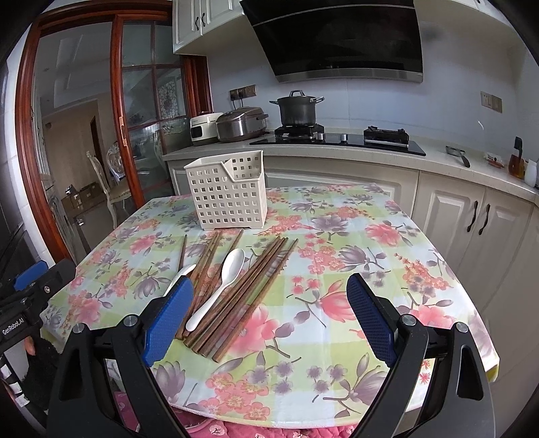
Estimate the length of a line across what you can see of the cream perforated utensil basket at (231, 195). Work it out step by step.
Actual span: about 16.3 cm
Edges: (223, 154), (229, 228)
Span in pixels = sqrt((229 - 223)^2 + (228 - 154)^2) = 74 px
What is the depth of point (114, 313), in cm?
24.0
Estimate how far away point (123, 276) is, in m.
0.318
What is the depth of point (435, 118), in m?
0.794
